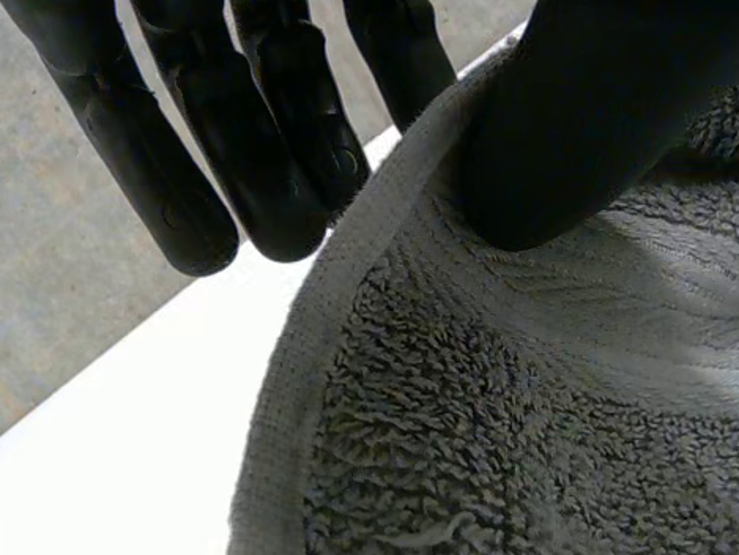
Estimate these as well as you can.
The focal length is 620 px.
The camera's distance to the spot at [150, 508] comes out to 0.39 m.
In this image, the depth of the spot at [95, 259] is roughly 0.57 m.
The spot at [46, 306] sits 0.56 m from the camera.
Measured in 3D, the distance from the spot at [21, 212] to the spot at [73, 399] is 0.17 m.
Taking depth into account, the spot at [95, 259] and the spot at [141, 418] are 0.17 m apart.
